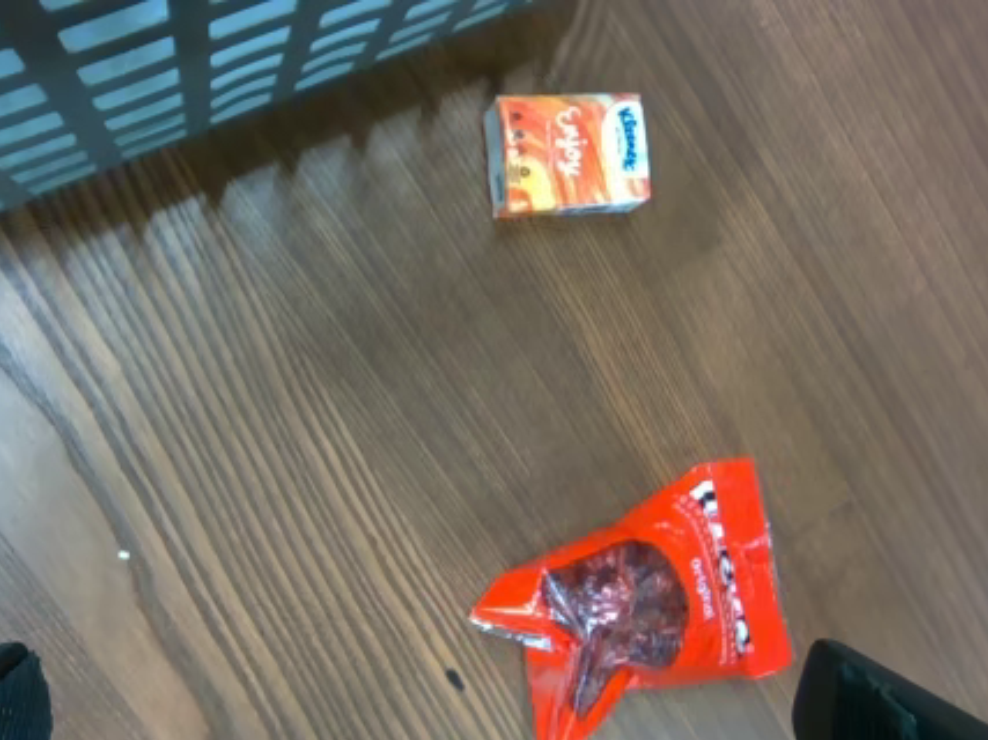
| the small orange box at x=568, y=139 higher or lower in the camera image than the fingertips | higher |
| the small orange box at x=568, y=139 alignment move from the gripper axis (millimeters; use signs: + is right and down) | 67, -35 |
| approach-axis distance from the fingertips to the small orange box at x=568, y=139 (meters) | 0.297 |
